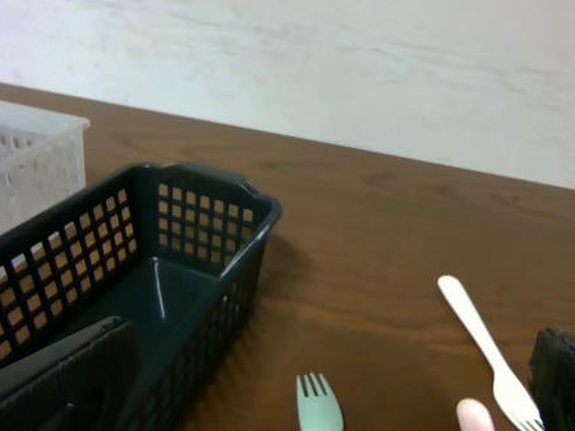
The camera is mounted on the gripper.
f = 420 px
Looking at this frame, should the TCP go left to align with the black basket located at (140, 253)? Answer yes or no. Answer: yes
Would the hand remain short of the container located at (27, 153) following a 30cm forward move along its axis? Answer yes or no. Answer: no
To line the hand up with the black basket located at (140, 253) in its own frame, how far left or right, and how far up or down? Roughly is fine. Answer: left 15cm / down 11cm
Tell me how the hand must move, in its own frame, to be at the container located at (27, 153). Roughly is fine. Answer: left 22cm / down 2cm / forward 21cm
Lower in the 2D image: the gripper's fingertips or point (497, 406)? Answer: point (497, 406)
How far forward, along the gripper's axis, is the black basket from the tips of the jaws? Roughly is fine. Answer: approx. 22cm
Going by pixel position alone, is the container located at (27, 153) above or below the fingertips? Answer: above
